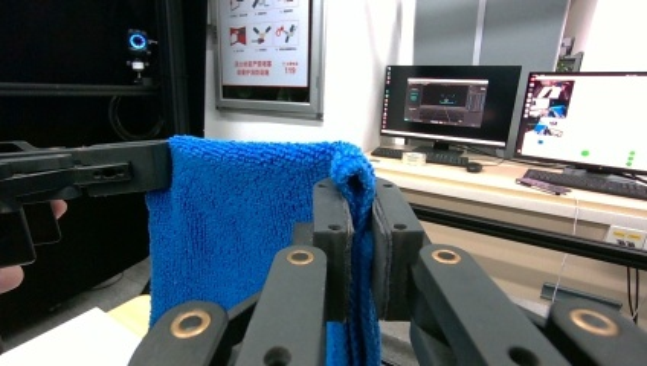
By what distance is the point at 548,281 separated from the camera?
3.820ft

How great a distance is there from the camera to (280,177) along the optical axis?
0.465ft

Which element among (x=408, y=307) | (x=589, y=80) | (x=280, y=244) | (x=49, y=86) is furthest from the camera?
(x=589, y=80)

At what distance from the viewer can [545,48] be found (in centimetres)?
149.4

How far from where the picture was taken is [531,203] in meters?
1.097

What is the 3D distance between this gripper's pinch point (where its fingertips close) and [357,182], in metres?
0.013

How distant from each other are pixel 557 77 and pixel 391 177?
2.530 feet

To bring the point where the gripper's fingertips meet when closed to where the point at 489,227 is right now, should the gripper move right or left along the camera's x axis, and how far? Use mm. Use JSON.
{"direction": "right", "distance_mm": 448}

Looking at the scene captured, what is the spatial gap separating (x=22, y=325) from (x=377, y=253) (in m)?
1.852

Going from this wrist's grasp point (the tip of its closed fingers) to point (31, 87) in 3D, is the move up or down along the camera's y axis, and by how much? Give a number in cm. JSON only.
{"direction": "up", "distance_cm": 32.5}

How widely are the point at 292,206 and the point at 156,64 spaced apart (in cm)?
157.2

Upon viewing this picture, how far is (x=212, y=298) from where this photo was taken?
18.0 centimetres

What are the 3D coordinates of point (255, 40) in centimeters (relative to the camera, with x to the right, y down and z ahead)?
(-30.9, -65.3, 151.8)

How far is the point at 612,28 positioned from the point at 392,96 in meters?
1.994

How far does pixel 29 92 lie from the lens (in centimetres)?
110.2

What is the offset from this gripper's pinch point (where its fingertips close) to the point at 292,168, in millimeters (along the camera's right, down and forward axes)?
(-21, -12, 24)

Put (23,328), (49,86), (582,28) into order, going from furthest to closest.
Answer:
(582,28)
(23,328)
(49,86)

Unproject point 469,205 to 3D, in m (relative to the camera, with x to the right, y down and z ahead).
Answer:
(0.536, 0.082, 1.212)

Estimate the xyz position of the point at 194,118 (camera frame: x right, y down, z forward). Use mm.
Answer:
(-596, -300, 1537)

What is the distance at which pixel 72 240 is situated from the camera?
143.4 centimetres

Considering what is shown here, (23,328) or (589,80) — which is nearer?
(589,80)

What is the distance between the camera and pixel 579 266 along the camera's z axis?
43.39 inches

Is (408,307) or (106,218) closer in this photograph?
(408,307)

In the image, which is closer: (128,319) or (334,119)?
(128,319)

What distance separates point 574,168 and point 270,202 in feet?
5.371

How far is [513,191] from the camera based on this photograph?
1.153 m

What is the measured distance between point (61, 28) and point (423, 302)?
1.590 meters
